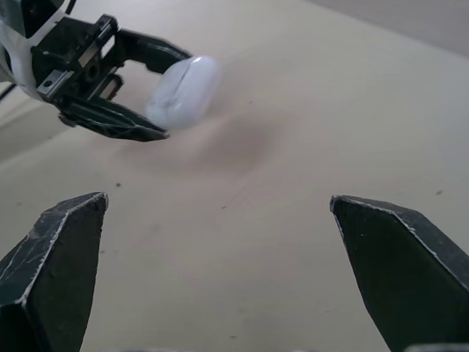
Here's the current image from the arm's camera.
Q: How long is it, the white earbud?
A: 5.1 cm
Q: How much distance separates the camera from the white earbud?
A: 20.8 cm
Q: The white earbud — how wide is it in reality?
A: 3.5 cm
